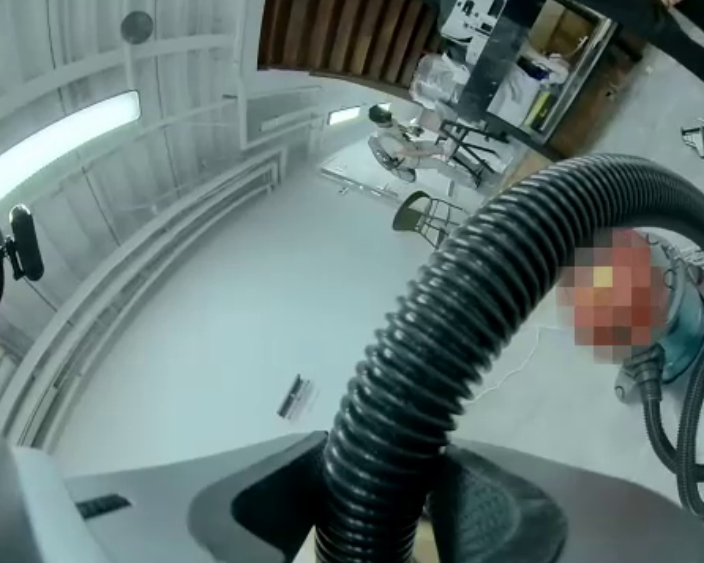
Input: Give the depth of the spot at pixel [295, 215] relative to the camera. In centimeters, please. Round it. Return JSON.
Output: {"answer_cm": 270}
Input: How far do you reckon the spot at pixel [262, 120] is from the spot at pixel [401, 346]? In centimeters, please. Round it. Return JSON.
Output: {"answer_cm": 303}
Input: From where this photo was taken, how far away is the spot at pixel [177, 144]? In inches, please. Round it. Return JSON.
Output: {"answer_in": 69}
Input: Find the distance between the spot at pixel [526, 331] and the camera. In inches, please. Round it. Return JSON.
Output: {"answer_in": 42}
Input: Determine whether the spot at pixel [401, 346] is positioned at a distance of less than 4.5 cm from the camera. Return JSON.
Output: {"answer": false}
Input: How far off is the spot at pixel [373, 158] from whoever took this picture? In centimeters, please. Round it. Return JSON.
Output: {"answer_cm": 406}
